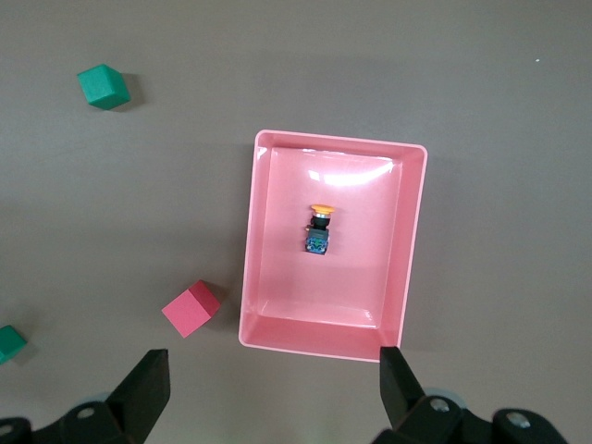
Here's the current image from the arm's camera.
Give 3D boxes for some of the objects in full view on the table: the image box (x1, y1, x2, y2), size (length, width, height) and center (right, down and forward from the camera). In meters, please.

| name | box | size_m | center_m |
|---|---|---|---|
| green cube | [78, 64, 130, 110] | [0.058, 0.057, 0.050] | [-0.304, -0.215, 0.580] |
| pink cube | [162, 280, 220, 338] | [0.068, 0.060, 0.062] | [-0.172, 0.142, 0.609] |
| pink plastic tray | [239, 130, 427, 362] | [0.325, 0.246, 0.085] | [0.050, 0.035, 0.570] |

